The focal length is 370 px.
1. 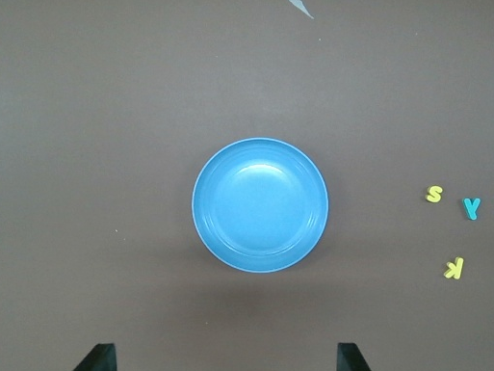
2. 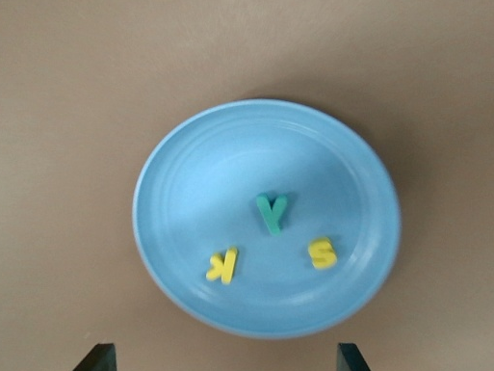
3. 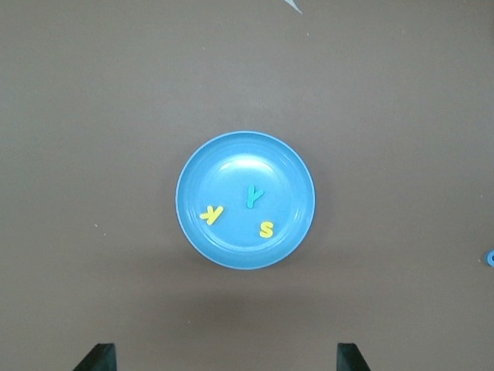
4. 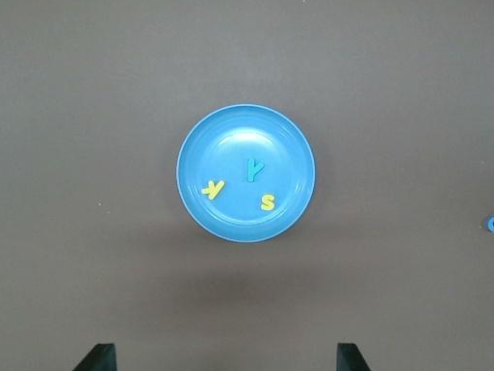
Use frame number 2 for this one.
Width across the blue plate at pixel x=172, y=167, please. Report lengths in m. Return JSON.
{"estimate_m": 0.197}
